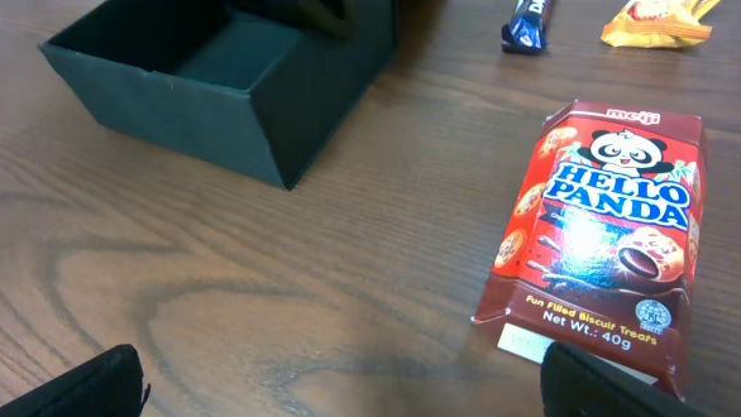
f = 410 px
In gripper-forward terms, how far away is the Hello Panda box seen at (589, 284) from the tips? The Hello Panda box lies ahead of the gripper tips, along the gripper axis, by 2.7 inches.
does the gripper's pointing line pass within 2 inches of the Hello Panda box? No.
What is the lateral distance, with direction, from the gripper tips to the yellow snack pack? With respect to the gripper tips, the lateral displacement of the yellow snack pack is 8.8 inches right.
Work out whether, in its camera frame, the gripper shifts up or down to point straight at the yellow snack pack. Going by the hand-eye camera, the hand must shift toward the yellow snack pack up.
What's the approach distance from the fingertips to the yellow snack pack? Along the gripper's pointing direction, the yellow snack pack lies ahead of the fingertips by 9.8 inches.
